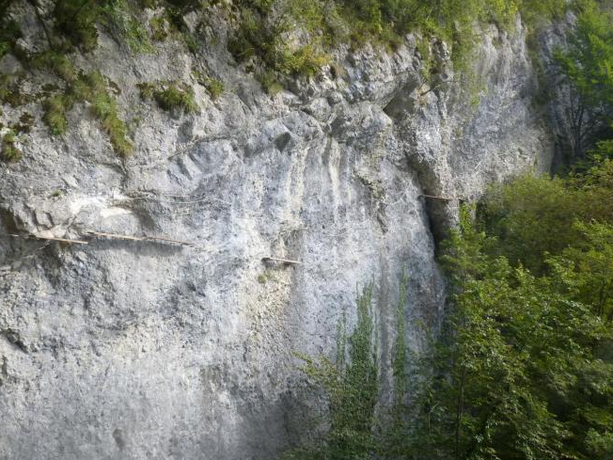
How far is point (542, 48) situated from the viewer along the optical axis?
1789 cm

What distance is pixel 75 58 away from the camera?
7.14m

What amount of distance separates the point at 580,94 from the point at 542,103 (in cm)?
127

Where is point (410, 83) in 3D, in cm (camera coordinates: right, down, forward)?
(234, -335, 1186)

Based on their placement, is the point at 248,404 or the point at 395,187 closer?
the point at 248,404

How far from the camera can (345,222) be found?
11.0 metres

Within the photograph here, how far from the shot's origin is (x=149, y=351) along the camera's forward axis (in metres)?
7.65

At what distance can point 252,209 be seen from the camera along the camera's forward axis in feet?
29.6

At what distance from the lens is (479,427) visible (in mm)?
7484

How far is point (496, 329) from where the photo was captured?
765 centimetres

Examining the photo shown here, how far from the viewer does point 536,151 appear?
57.3 ft

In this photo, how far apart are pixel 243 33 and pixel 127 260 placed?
4.41 meters

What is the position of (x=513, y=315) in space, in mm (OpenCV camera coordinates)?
(2934, 1192, 7858)

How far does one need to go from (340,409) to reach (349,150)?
512cm

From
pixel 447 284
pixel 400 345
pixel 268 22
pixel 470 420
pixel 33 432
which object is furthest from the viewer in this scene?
pixel 447 284

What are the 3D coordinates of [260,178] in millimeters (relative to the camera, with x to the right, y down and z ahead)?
(-812, -923, 9146)

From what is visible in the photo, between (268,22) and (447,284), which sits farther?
(447,284)

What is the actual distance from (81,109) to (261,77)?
128 inches

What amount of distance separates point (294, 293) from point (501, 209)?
772 centimetres

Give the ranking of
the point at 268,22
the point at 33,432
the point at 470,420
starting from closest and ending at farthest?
the point at 33,432 < the point at 470,420 < the point at 268,22

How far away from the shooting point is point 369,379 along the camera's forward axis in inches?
395

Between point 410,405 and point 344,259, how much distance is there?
2966mm

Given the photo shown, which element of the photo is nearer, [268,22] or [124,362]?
[124,362]
